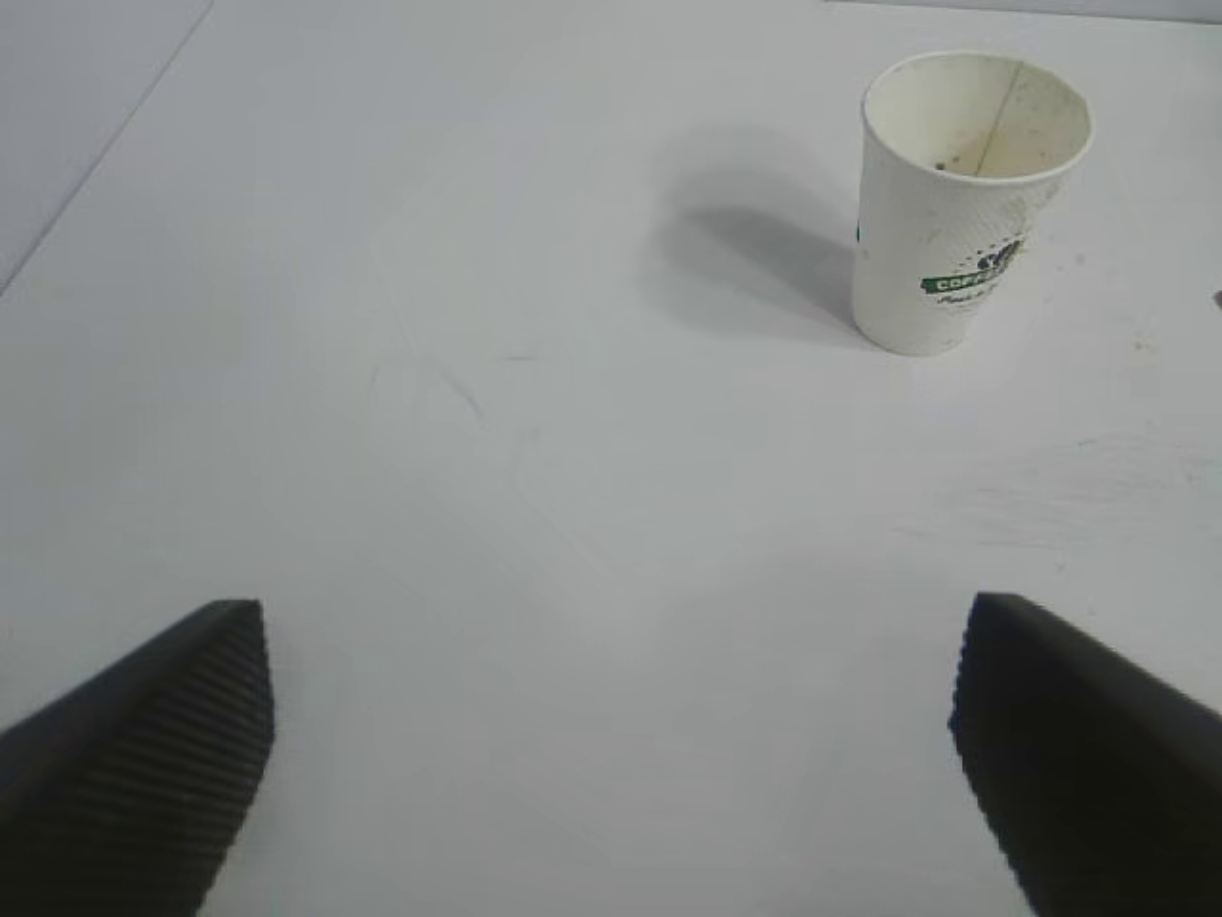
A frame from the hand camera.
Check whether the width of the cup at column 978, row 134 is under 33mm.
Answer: no
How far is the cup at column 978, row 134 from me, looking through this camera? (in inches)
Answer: 16.7in
